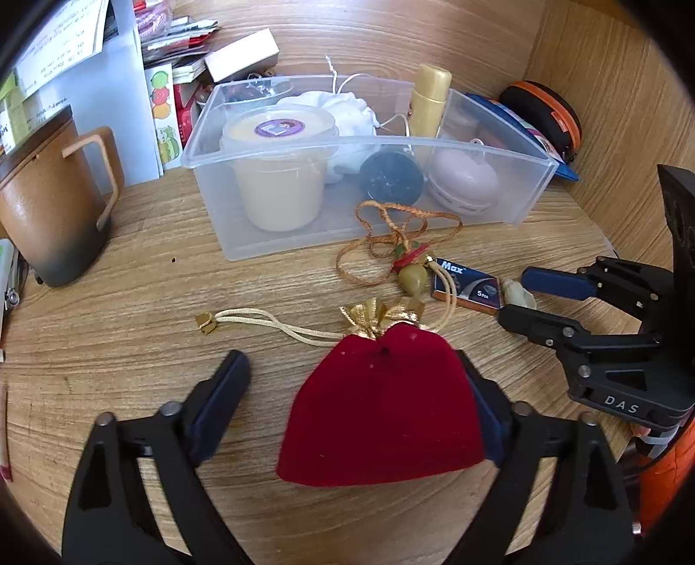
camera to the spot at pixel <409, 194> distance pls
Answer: roughly 14.8 cm
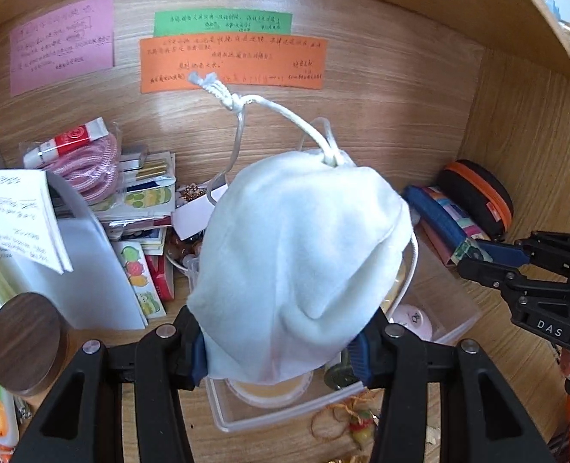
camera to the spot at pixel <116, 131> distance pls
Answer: roughly 20.0 cm
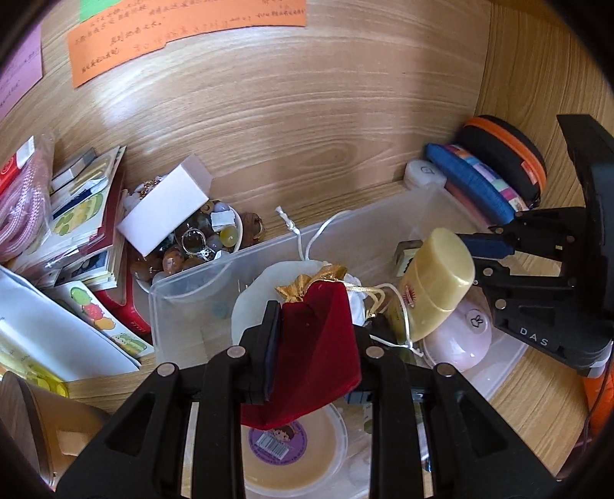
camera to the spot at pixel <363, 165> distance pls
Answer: roughly 28.5 cm
